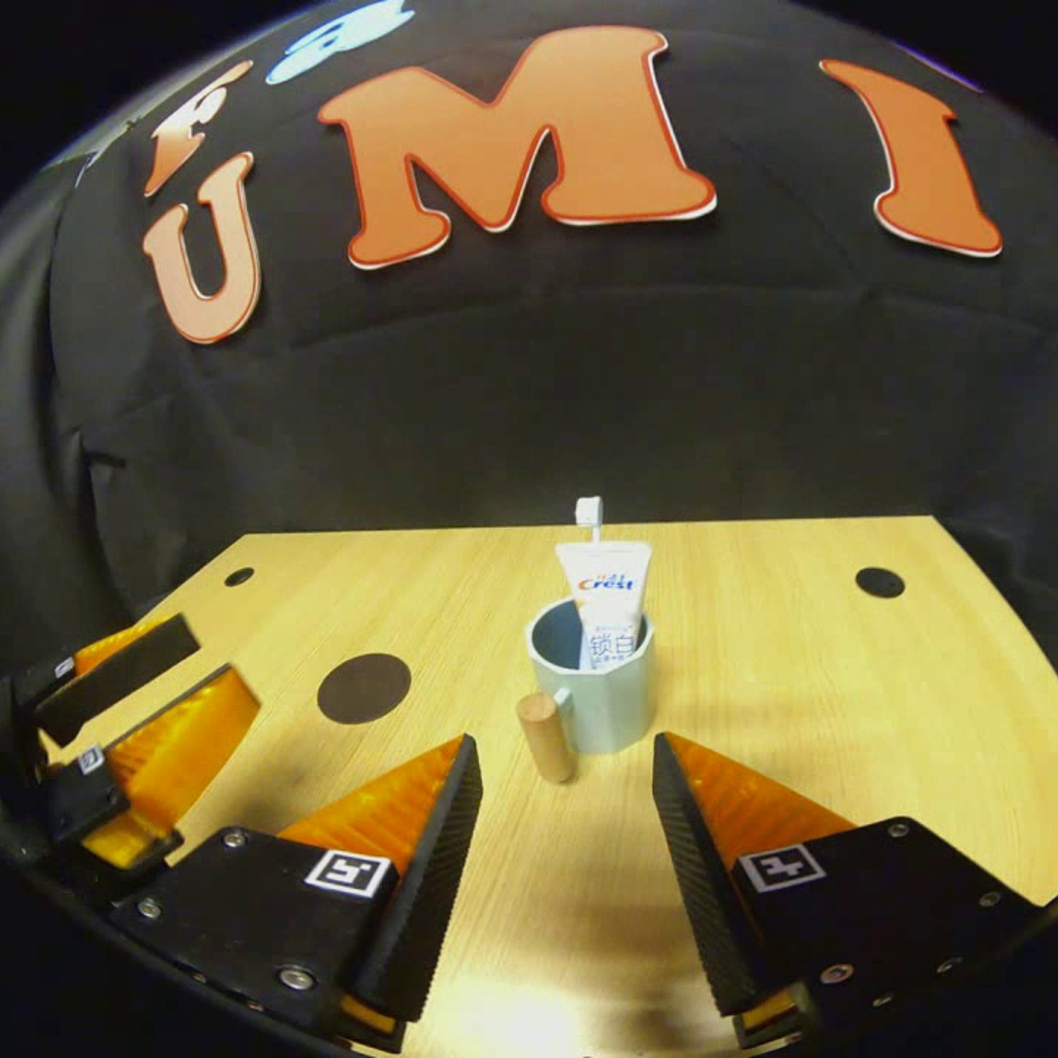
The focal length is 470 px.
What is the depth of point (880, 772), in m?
0.211
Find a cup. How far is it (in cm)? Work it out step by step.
Pixel: (603, 695)
Edges: (537, 675), (649, 677)
Span in the image = sqrt((649 - 537)**2 + (677 - 675)**2) = 112 px
Physical span ~ 6.2 cm
Distance = focal length * physical span / span in the image = 470 * 6.2 / 112 = 26.0 cm
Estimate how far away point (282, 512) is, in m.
0.630
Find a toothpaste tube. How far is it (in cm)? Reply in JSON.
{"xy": [609, 629], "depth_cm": 24.6}
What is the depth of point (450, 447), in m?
0.506
